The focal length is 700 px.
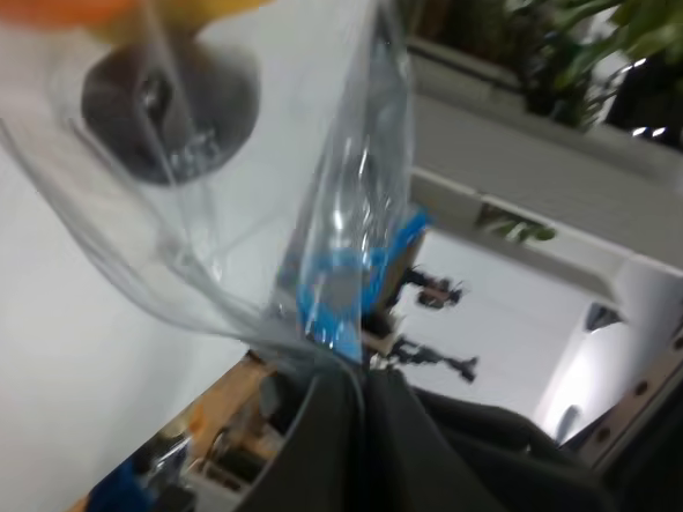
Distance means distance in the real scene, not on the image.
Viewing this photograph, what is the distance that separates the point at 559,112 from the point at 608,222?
27.30 inches

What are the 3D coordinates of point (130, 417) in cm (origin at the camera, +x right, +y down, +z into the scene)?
(-18.1, 13.9, 60.3)

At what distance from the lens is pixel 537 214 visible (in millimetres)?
3542

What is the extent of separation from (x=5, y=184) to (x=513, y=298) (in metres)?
4.570

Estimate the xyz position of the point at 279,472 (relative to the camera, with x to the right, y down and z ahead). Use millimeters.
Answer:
(-8, 27, 88)

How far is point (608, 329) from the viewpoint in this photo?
4767 mm

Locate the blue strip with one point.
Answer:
(320, 321)

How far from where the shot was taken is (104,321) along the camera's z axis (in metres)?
0.472

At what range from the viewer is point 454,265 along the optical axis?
15.216 feet

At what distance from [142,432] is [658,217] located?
336.5 cm

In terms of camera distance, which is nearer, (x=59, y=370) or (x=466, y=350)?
(x=59, y=370)

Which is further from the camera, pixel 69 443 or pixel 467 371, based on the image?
pixel 467 371

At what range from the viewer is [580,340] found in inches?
187.13

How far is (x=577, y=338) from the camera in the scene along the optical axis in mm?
4751

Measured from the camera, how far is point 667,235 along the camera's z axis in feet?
11.469

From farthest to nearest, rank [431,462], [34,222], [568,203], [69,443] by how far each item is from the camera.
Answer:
[568,203]
[69,443]
[34,222]
[431,462]

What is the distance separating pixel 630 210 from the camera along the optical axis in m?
3.517

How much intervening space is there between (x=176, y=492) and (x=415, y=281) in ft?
12.779
